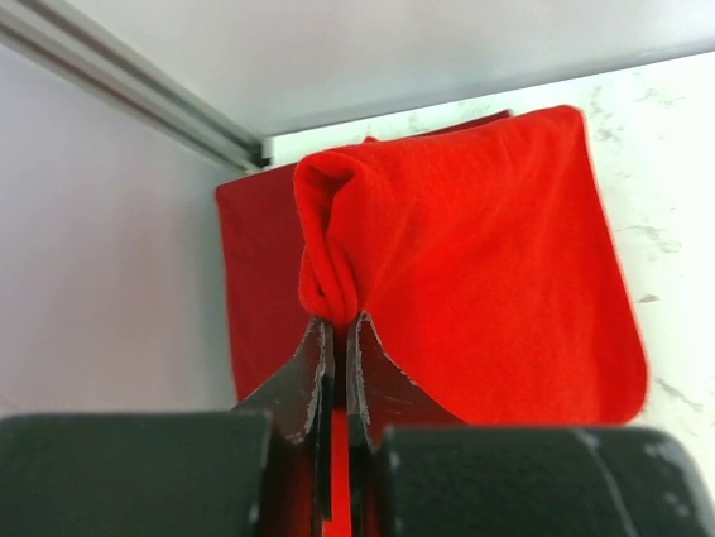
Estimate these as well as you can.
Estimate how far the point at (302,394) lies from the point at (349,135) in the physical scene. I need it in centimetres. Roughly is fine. Roughly 37 cm in a straight line.
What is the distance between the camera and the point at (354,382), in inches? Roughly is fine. Looks like 4 in.
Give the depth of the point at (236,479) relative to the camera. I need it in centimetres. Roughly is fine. Roughly 3 cm from the viewpoint.
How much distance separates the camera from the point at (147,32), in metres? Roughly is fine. Maybe 0.31 m.
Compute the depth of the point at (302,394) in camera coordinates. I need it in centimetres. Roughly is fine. 9 cm from the camera.
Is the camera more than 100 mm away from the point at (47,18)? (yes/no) Yes.
